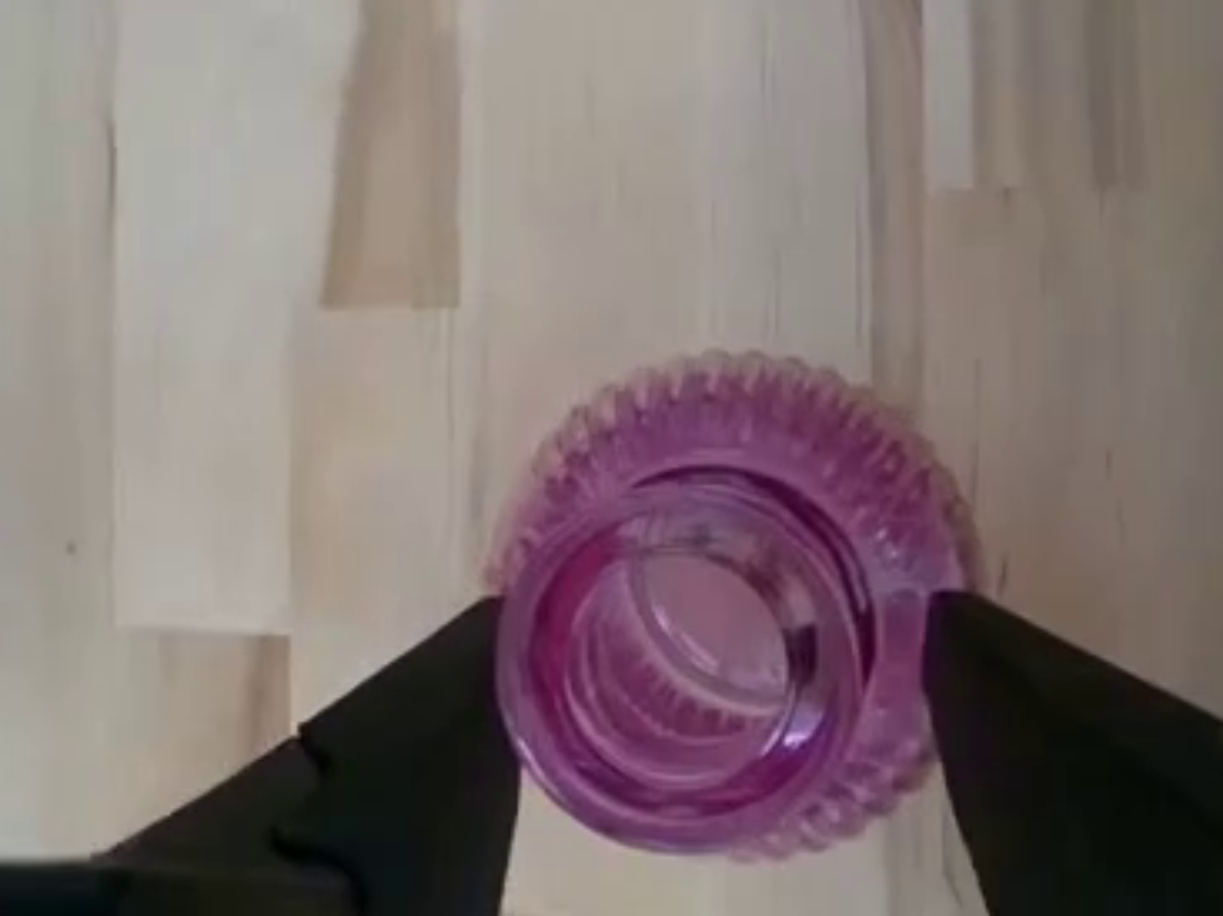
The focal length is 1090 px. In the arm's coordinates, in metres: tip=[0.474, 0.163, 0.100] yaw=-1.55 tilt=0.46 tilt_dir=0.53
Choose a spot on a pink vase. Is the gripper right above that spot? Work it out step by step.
Pink vase: pixel (733, 533)
Going straight down, the gripper lands at: (756, 633)
Error right in the picture ≈ -0.003 m
Error up in the picture ≈ 0.010 m
Picture right, in the arm's axes = (cos(yaw), sin(yaw)) = (cos(-1.55), sin(-1.55)) = (0.021, -1.000)
Picture up, in the arm's axes = (-sin(yaw), cos(yaw)) = (1.000, 0.021)
Move = error right × picture right + error up × picture up = -0.003 × (0.021, -1.000) + 0.010 × (1.000, 0.021) = (0.010, 0.003) m
Goal = tip + move = (0.474, 0.163) + (0.010, 0.003) = (0.484, 0.166) m
Length of the move = √(0.010² + 0.003²) = 0.010 m
Lined up (within 0.02 m)? 0.010 < 0.02, so yes
